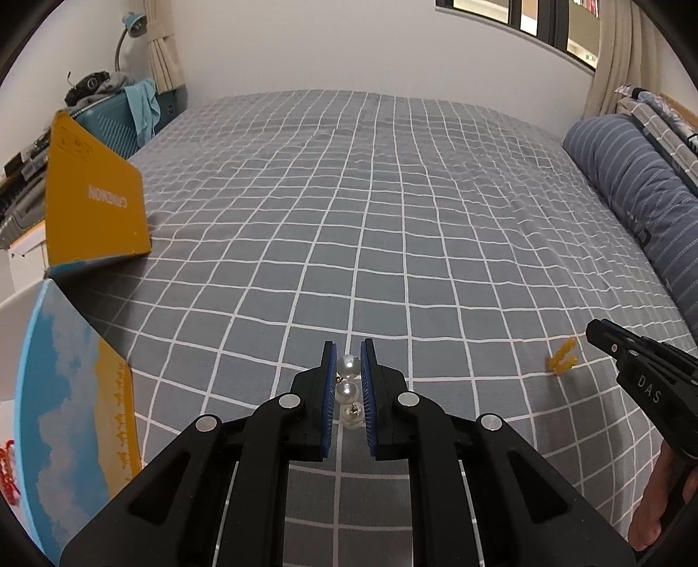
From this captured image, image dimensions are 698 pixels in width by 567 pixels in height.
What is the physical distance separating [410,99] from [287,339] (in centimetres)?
89.6

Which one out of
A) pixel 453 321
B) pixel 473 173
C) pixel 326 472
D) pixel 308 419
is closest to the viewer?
pixel 308 419

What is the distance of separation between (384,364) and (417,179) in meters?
0.348

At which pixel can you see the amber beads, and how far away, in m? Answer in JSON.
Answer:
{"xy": [563, 358], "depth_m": 0.180}

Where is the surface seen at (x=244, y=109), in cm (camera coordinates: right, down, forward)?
(-33.5, -57.5, 68.5)

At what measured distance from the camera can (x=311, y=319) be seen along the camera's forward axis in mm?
223

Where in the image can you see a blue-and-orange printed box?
(66, 393)

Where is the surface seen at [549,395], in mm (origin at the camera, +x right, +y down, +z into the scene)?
(175, 94, 168)

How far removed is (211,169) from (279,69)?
0.602 metres

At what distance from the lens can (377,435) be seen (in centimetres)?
6.4

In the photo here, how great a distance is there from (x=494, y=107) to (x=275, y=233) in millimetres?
961

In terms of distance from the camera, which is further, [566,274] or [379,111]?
[379,111]

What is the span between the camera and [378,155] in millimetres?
495

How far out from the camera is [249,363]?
0.189 meters

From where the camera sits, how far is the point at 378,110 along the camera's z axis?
0.671m

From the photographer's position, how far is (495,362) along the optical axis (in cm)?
19.5

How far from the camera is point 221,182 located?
41.9cm

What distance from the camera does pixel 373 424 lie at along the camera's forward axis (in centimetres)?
6.9

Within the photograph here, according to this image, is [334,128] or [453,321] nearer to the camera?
[453,321]
